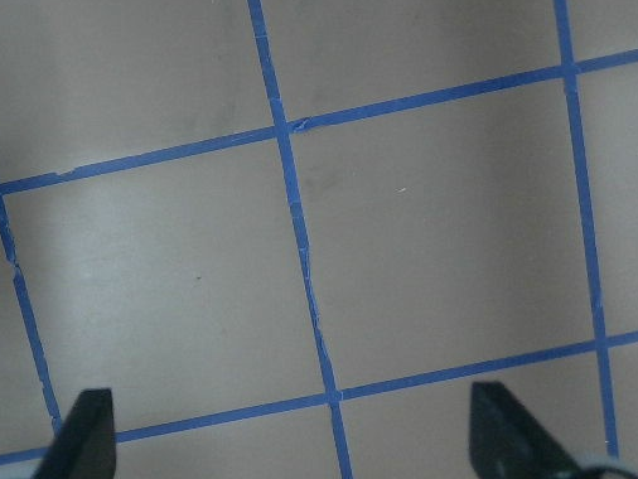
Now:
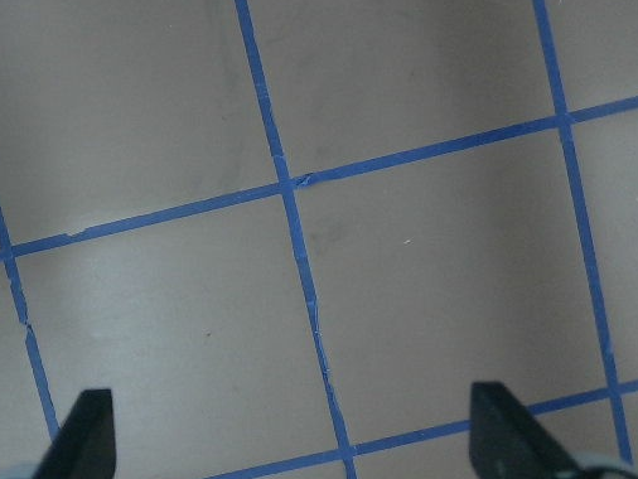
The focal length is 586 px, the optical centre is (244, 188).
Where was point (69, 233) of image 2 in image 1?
[59, 172]
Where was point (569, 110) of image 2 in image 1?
[575, 60]
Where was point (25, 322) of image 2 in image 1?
[13, 261]
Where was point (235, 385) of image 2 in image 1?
[224, 328]
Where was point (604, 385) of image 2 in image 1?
[591, 337]
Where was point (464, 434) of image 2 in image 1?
[450, 382]
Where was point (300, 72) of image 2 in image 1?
[300, 11]
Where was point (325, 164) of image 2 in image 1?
[323, 108]
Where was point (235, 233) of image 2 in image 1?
[228, 177]
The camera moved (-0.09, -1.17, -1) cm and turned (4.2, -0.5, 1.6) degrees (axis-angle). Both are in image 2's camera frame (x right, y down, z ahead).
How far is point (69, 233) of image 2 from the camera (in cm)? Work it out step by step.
In image 1: (59, 172)
Lens distortion: small
With the camera's turn undone = (59, 172) rotated by (-4.2, 0.5, -1.6) degrees = (65, 220)
Disparity in y = 220 - 233 = -13 px
Pixels from centre = 220 - 188 = 32 px
Depth = (focal length * move down - pixels from centre * move ahead) / disparity = (586 * (-1.17) - 32 * (-1)) / (-13) = (-685.62 - (-32)) / (-13) = -653.62 / (-13) = 50.3 cm
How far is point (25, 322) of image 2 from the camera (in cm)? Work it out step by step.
In image 1: (13, 261)
Lens distortion: small
With the camera's turn undone = (13, 261) rotated by (-4.2, 0.5, -1.6) degrees = (19, 311)
Disparity in y = 311 - 322 = -11 px
Pixels from centre = 311 - 188 = 123 px
Depth = (focal length * move down - pixels from centre * move ahead) / disparity = (586 * (-1.17) - 123 * (-1)) / (-11) = (-685.62 - (-123)) / (-11) = -562.62 / (-11) = 51.1 cm
